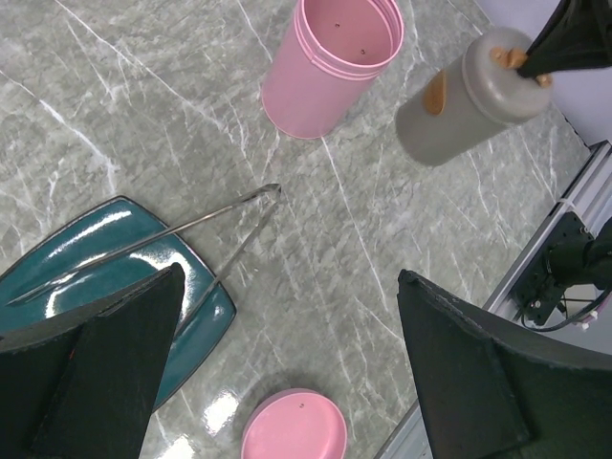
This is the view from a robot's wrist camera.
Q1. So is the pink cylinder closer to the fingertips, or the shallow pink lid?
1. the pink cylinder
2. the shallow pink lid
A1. 1. the pink cylinder

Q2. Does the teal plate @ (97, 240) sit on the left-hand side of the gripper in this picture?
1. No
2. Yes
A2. 2. Yes

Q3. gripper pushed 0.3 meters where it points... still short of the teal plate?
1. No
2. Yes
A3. 1. No

